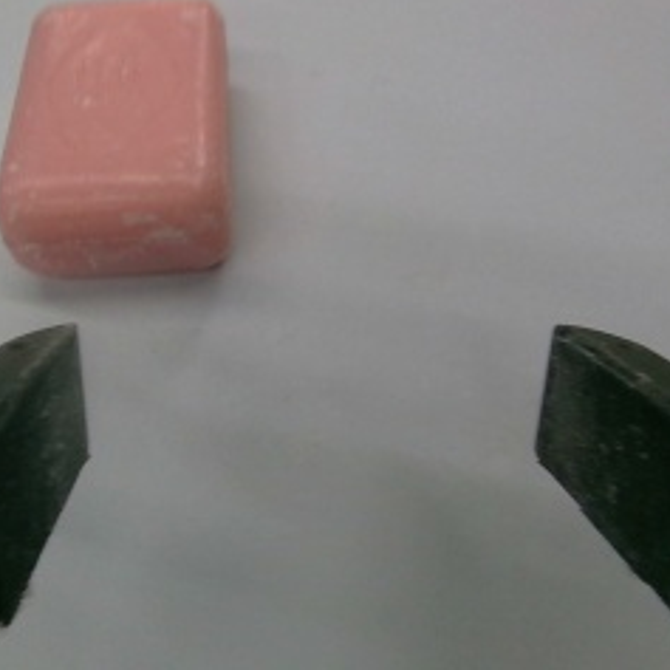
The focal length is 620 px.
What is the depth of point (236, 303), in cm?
14.6
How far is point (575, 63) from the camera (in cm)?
17.9
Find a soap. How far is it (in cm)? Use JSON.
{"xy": [120, 131], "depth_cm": 14.0}
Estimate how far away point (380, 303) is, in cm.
14.3
